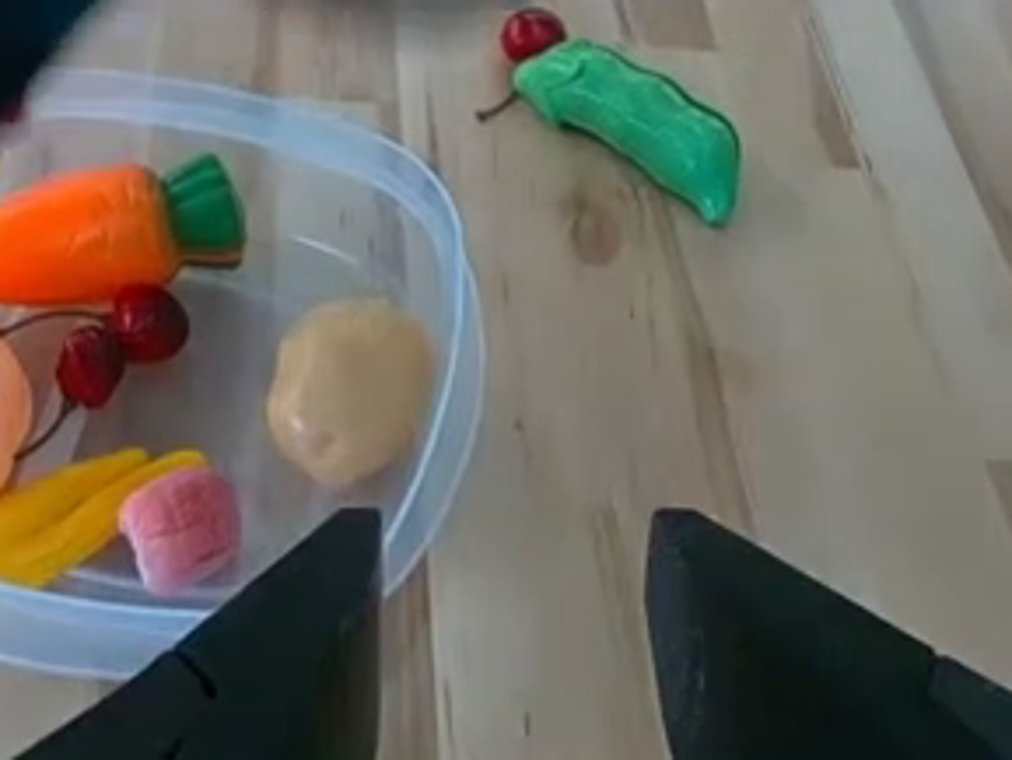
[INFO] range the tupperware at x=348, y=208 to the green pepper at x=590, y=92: 10.1 centimetres
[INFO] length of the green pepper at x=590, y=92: 8.7 centimetres
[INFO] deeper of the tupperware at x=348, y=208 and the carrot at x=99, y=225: the tupperware
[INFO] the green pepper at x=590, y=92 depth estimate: 41.5 centimetres
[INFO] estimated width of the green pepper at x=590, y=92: 3.2 centimetres
